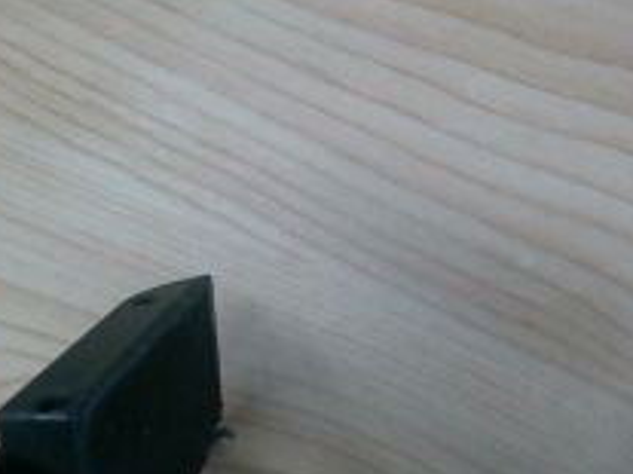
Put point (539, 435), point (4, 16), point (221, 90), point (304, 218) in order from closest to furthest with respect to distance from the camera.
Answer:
point (539, 435), point (304, 218), point (221, 90), point (4, 16)

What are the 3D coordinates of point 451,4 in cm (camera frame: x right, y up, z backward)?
(3.1, 5.3, -15.4)

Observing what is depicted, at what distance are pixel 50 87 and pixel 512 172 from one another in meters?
0.100

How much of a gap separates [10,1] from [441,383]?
0.450ft

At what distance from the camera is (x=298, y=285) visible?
4.71 inches

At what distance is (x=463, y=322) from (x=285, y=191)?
0.043m

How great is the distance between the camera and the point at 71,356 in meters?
0.074

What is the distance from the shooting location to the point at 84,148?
14.3 cm

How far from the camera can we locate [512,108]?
0.443ft

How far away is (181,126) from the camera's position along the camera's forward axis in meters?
0.143

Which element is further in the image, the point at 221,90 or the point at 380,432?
the point at 221,90

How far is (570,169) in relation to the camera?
0.411 ft

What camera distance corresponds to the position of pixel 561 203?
12.1 centimetres

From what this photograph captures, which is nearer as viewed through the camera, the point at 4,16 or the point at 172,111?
the point at 172,111

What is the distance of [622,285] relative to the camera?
0.111 m

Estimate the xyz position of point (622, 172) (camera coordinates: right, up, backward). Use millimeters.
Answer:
(59, 13, -123)

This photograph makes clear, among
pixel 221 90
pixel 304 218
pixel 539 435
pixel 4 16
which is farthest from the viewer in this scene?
pixel 4 16

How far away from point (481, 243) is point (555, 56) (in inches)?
2.00

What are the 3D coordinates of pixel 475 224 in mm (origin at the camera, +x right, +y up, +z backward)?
(30, 2, -121)

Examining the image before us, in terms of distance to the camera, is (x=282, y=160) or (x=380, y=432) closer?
(x=380, y=432)

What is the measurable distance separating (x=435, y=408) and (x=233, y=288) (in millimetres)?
42

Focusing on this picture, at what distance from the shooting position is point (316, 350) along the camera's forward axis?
0.112m

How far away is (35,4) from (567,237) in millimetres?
134
